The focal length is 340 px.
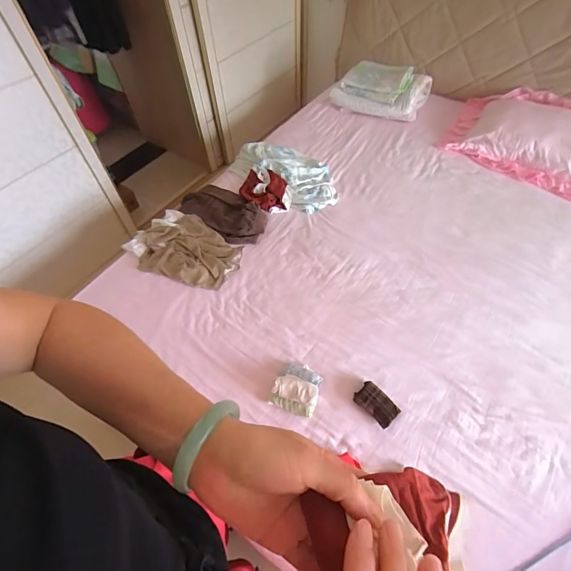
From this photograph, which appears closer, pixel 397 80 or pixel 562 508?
pixel 562 508

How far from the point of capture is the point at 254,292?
3.522 ft

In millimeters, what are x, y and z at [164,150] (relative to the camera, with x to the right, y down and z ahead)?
(-774, -868, 2202)

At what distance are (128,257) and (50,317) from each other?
92.4cm

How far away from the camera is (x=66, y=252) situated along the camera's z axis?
55.42 inches

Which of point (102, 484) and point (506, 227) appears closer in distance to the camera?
point (102, 484)

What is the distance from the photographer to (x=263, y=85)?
195.8 centimetres

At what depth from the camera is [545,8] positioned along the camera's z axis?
1332mm

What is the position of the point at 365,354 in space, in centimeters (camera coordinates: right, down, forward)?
(21.8, 18.8, 93.7)

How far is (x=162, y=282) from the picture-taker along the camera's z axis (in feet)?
3.649

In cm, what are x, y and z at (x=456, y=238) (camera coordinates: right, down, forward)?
(59.2, -16.3, 118.8)

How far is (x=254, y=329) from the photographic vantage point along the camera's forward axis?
999 mm

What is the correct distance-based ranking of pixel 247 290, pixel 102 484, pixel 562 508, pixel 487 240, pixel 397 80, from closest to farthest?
pixel 102 484 < pixel 562 508 < pixel 247 290 < pixel 487 240 < pixel 397 80

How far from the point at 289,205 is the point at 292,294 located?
1.296 feet

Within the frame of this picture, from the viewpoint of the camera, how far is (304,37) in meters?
2.123

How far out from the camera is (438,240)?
117.2 centimetres

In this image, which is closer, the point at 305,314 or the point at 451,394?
the point at 451,394

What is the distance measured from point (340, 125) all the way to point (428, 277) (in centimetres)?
89.4

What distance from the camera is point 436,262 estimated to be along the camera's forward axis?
3.672 feet

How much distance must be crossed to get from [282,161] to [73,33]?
1037mm

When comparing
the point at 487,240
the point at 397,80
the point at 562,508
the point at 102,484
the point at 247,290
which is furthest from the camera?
the point at 397,80

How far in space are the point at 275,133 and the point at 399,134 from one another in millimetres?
568

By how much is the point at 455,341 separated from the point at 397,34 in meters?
1.566
